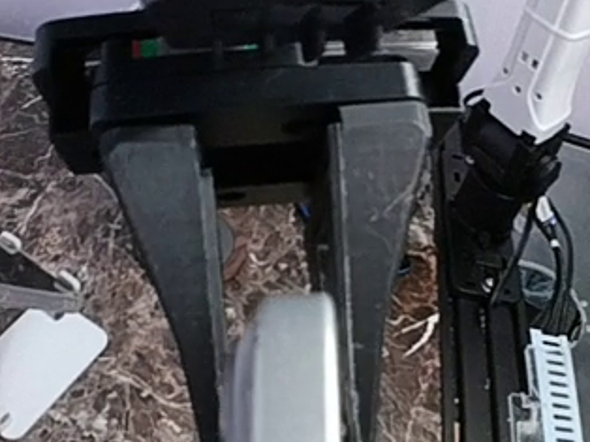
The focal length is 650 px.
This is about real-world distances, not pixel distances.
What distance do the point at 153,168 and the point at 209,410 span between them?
0.166ft

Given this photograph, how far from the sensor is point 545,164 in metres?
0.512

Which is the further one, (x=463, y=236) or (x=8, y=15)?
(x=8, y=15)

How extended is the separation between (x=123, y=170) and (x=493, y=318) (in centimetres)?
48.3

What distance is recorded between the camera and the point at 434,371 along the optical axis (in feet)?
1.631

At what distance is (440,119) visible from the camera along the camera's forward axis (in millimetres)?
156

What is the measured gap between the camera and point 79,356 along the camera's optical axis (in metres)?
0.435

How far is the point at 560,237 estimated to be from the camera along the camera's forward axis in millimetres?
629

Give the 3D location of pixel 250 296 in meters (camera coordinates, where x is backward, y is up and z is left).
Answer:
(-0.515, -0.060, 0.035)

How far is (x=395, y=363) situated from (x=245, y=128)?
0.394m

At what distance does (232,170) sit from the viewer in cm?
16.6

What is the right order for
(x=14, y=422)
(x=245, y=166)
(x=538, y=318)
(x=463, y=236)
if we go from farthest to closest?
(x=463, y=236)
(x=538, y=318)
(x=14, y=422)
(x=245, y=166)

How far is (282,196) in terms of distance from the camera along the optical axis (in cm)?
18.4

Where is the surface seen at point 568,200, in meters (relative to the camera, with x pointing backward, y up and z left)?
(-0.694, 0.025, -0.312)

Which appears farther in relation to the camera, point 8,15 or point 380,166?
point 8,15

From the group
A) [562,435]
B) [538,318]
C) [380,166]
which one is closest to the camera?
[380,166]

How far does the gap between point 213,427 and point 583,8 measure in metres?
0.396

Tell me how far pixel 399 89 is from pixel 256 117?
31mm

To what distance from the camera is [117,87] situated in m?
0.127

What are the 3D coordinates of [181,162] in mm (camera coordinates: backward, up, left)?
(-124, 11, 22)

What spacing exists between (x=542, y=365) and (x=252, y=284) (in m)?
0.258

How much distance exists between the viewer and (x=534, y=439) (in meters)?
0.467

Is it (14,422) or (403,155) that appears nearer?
(403,155)
